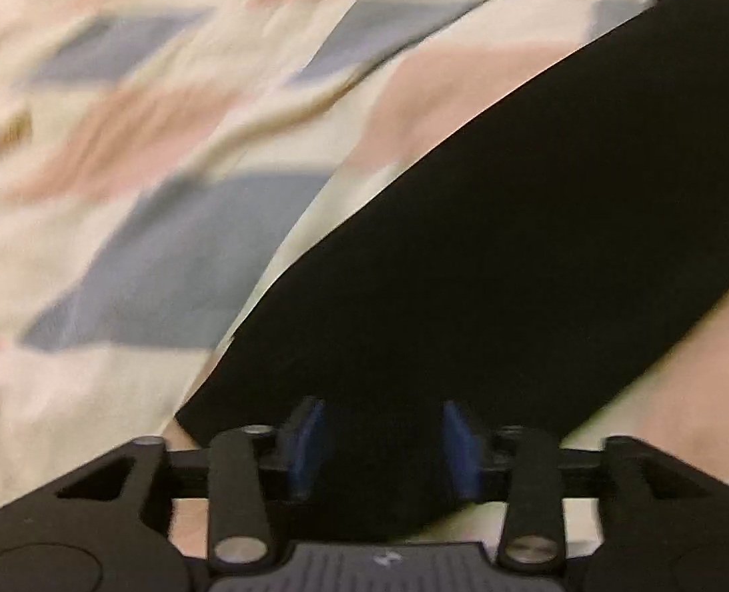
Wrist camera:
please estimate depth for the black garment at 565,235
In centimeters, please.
roughly 27.8 centimeters
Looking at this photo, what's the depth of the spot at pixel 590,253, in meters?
roughly 0.273 meters
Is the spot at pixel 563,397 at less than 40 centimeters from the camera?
yep
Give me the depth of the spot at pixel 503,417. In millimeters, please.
roughly 240 millimeters
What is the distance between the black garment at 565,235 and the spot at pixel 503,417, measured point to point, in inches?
roughly 4.6 inches
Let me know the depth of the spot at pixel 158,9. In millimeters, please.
roughly 411 millimeters
